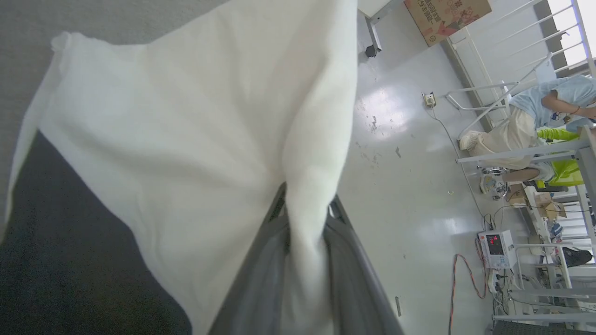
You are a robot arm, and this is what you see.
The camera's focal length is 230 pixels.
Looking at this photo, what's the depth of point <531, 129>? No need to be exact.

~168 cm.

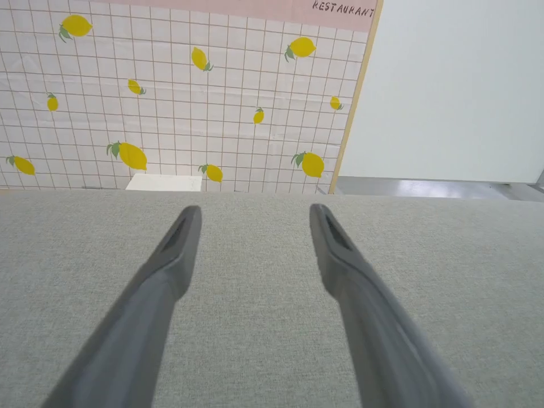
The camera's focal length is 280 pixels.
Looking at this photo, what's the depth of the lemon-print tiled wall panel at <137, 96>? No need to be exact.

~75 cm.

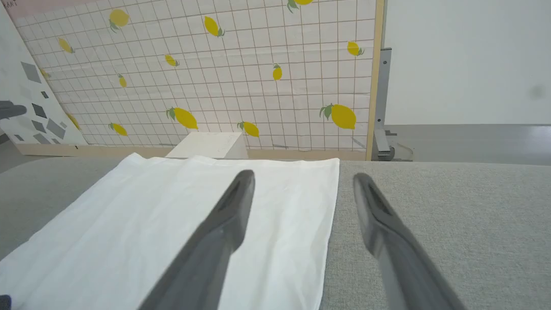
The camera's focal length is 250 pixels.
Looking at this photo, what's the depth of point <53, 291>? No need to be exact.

~23 cm.

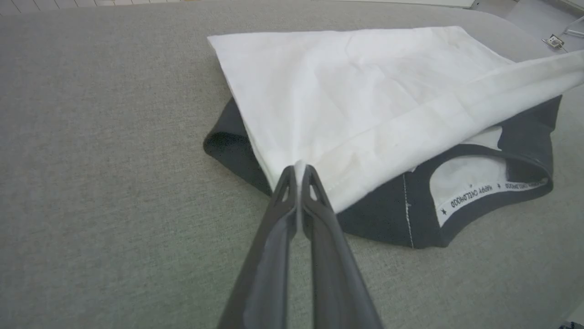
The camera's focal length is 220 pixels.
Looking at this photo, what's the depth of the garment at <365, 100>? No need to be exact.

~21 cm.

